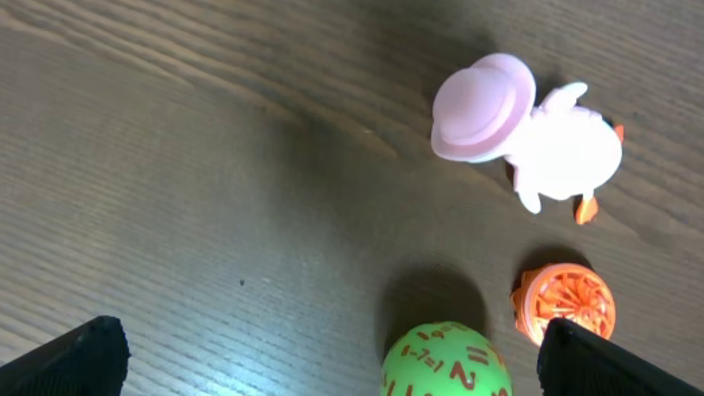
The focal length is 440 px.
### Estimate how far from the lens point <638, 297> is.
0.283 m

### How far is point <684, 238> from where the picture was taken?
0.290 m

### Going by depth from the camera, is point <570, 383> the nearer one relative to point <59, 181>?
yes

### is point <426, 338> nearer to camera compared to point <250, 137>
yes

### Distance of point <59, 181> relative to point <684, 238>?
0.395 m

### How far off is point <512, 155> from whoever took this picture?
0.256 m

